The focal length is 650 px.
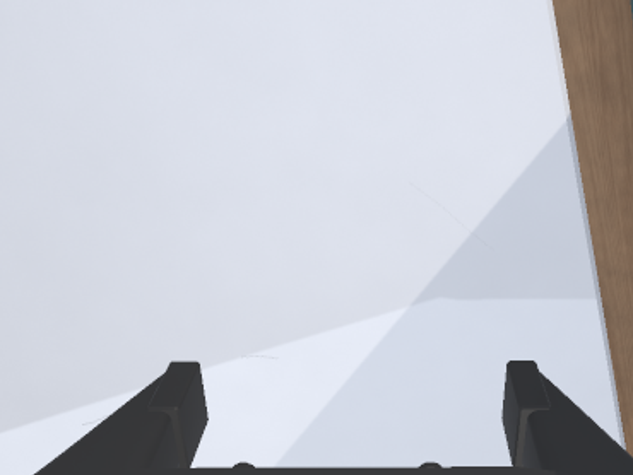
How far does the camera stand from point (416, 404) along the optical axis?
237 millimetres

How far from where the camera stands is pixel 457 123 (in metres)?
0.195

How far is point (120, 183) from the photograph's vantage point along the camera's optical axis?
0.214 m

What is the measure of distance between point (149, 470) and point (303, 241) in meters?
0.111

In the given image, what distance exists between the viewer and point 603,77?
1025 millimetres

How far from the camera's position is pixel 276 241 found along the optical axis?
0.216 metres

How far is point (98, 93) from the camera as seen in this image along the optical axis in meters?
0.203

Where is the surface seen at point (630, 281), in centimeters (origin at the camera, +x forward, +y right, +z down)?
(116.1, 58.6, 8.1)

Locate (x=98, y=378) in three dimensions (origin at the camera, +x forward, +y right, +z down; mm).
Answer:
(244, -77, 51)

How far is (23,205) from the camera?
0.220 metres

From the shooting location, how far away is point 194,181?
0.211m

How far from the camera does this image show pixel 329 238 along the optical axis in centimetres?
21.4

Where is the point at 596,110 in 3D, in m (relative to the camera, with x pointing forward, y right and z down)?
(1.046, 0.465, -0.213)
